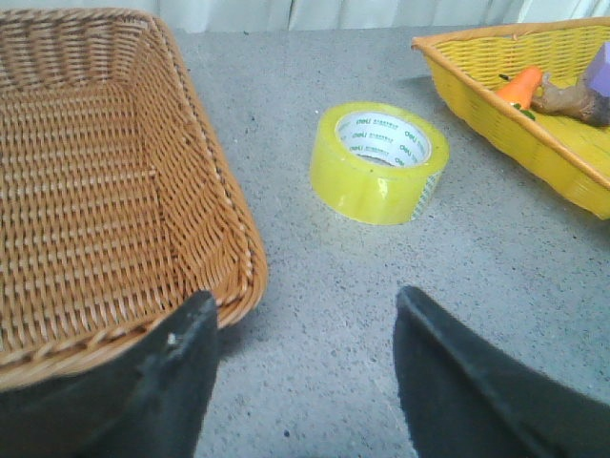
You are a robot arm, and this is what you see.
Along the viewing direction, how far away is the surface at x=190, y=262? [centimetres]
Roughly 29.7 cm.
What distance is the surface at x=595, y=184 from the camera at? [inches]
About 14.9 in.
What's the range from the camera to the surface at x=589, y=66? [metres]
0.584 m from the camera.
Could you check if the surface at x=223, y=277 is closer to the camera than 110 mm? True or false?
False
